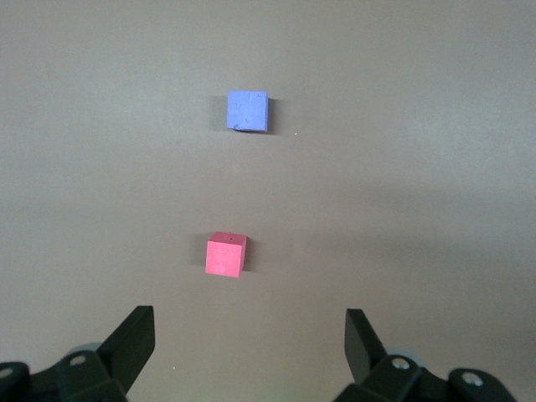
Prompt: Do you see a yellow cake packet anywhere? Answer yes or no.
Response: No

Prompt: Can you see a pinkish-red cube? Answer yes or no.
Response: Yes

